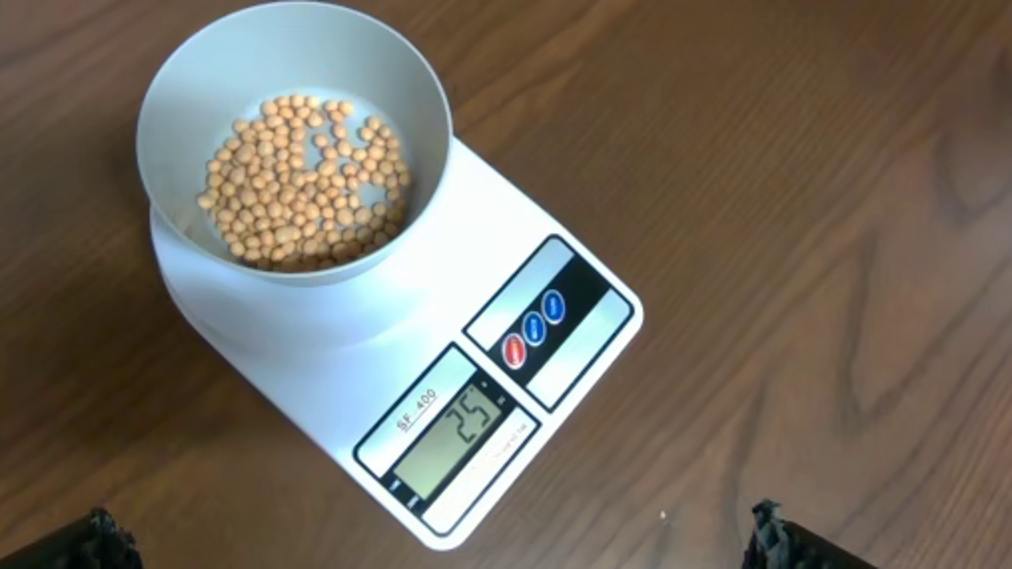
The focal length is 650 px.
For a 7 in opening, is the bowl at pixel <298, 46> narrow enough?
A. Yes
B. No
A. Yes
